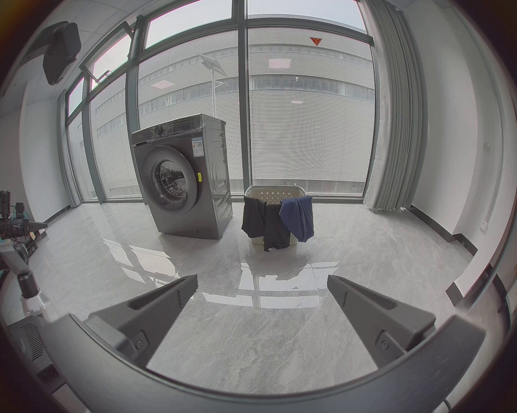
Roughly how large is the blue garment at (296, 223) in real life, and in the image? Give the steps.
Real size ~ 24.7 cm
Edge pixels: (295, 197), (297, 240)
Size in pixels = sqrt((297 - 295)**2 + (240 - 197)**2) = 43 px
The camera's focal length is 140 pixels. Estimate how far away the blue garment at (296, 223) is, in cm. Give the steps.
Distance = focal length * real size / size in pixels = 140 * 24.7 / 43 = 80.4 cm
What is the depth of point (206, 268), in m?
0.768
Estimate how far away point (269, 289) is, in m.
0.641
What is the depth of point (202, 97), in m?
1.186
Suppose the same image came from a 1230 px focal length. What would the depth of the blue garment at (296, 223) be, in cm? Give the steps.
Distance = focal length * real size / size in pixels = 1230 * 24.7 / 43 = 706.5 cm
